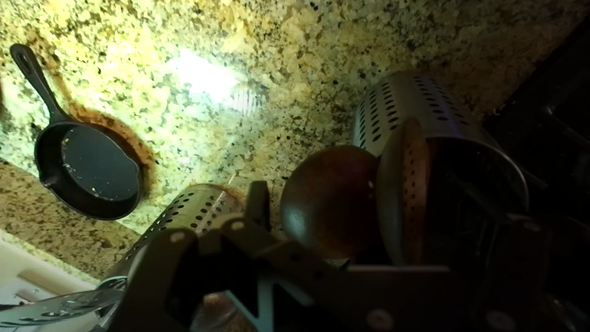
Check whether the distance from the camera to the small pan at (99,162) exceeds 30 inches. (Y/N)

N

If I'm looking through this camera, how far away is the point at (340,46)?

About 14.5 inches

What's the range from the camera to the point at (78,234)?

About 19.7 inches

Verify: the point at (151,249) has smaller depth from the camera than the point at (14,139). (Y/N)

Y

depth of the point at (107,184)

About 20.1 inches

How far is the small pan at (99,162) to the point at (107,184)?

About 1.5 inches

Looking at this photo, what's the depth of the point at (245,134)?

About 17.3 inches

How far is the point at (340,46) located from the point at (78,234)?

About 18.0 inches

